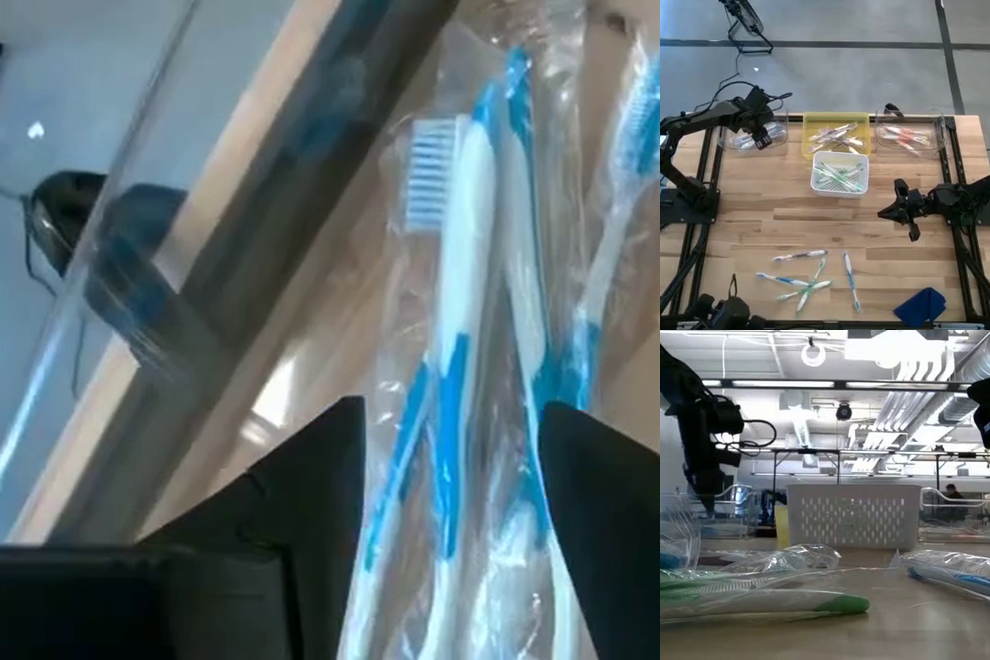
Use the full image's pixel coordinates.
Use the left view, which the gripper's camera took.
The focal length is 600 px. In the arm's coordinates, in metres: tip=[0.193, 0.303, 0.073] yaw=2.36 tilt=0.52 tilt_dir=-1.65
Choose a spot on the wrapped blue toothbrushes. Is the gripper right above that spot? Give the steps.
Wrapped blue toothbrushes: pixel (444, 421)
Going straight down, the gripper lands at: (506, 415)
Offset right in the image ≈ -0.015 m
Offset up in the image ≈ -0.002 m
Image right, in the arm's axes = (cos(yaw), sin(yaw)) = (cos(2.36), sin(2.36)) = (-0.710, 0.704)
Image up, in the arm's axes = (-sin(yaw), cos(yaw)) = (-0.704, -0.710)
Move = offset right · image right + offset up · image up = -0.015 · (-0.710, 0.704) + (-0.002) · (-0.704, -0.710) = (0.012, -0.009) m
New position = tip + move = (0.193, 0.303) + (0.012, -0.009) = (0.205, 0.294) m
Length of the move = √(0.012² + (-0.009)²) = 0.015 m
Lined up (within 0.02 m)? 0.015 < 0.02, so yes
